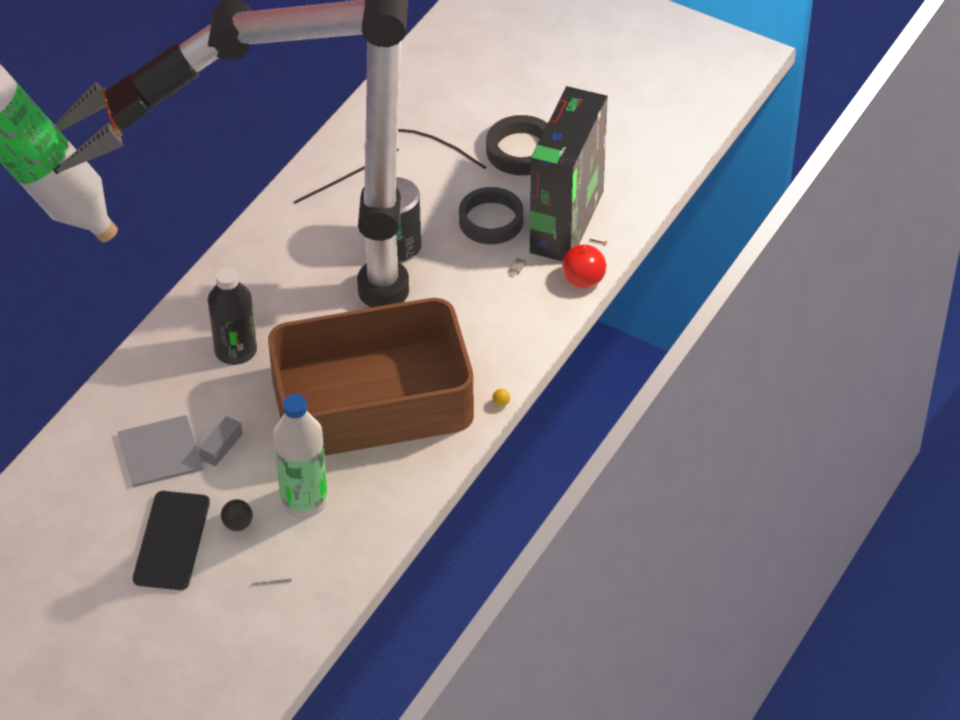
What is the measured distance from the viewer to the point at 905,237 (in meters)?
3.69

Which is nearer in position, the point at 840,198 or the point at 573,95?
the point at 840,198

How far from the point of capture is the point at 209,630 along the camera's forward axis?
10.549ft

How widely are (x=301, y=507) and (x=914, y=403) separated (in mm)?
1352

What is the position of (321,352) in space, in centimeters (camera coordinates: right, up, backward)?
(-22.2, 1.0, -350.1)

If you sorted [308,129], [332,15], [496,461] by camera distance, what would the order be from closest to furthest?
1. [332,15]
2. [496,461]
3. [308,129]

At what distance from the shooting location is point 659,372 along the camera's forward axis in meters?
2.90

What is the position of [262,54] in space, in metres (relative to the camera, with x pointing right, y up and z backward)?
(-0.449, 0.630, -5.166)

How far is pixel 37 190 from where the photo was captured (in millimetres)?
3400

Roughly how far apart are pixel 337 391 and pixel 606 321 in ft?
4.16

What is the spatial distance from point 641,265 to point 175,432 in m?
1.31

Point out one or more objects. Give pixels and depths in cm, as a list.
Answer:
- bottle [300,460]: 324.3 cm

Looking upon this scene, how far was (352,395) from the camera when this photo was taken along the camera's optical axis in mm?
3470

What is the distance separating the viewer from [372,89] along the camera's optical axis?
3.28 metres

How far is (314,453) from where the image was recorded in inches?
127.78

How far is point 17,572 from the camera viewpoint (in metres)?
3.28

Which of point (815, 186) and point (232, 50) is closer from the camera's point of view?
point (815, 186)

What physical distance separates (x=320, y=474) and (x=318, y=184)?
61.9 cm
